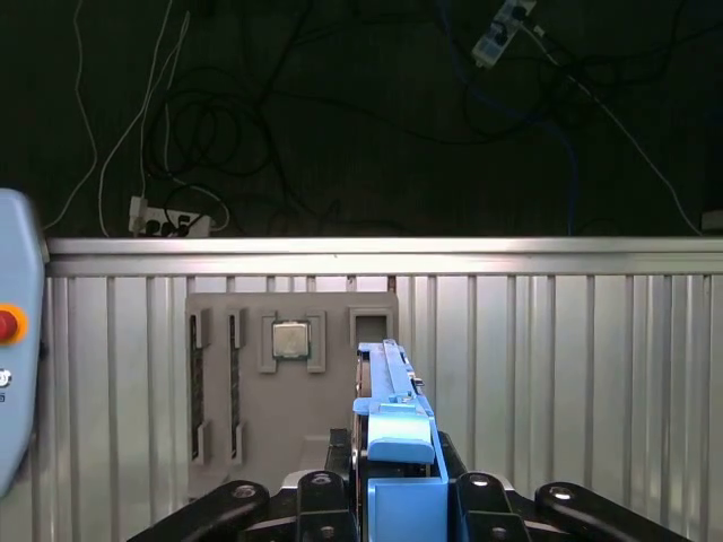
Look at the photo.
> From where the camera stands, is the flat grey fixture plate @ [226, 383] or the surface at [315, 172] closer?
the flat grey fixture plate @ [226, 383]
> Range to the red button @ [6, 325]?
approx. 0.39 meters
> how far away is the surface at [308, 32] from the camera in this shot
approx. 1.26 meters
> The disk @ [394, 453] is how far from the camera?
approx. 0.12 meters
> depth from camera for the small square silver processor chip @ [290, 339]
approx. 0.42 meters
> Depth-wise, the surface at [307, 96] or the surface at [406, 424]: which comes first?
the surface at [406, 424]
> So how far away from us is the surface at [175, 227] in this picture?
approx. 1.25 meters
